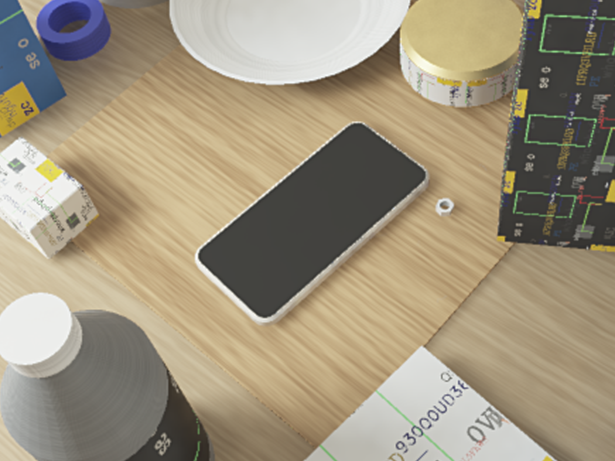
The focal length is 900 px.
How far is pixel (289, 21) from me, looking through this camera (inches)? Format: JSON
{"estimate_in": 25.6}
Would you say the can at (461, 45) sits under 36 inches away from the camera? Format: JSON
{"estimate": true}
is the camera less than 20 inches away from the bottle at (102, 412)
Format: JSON
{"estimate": true}
Is pixel (413, 94) set back farther from the camera than pixel (578, 433)? Format: JSON
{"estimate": true}
Okay, how far behind pixel (395, 391) does pixel (253, 68) sit (inches)? Format: JSON
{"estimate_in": 5.3}
camera distance: pixel (260, 19) less than pixel (535, 3)? Format: JSON
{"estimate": false}
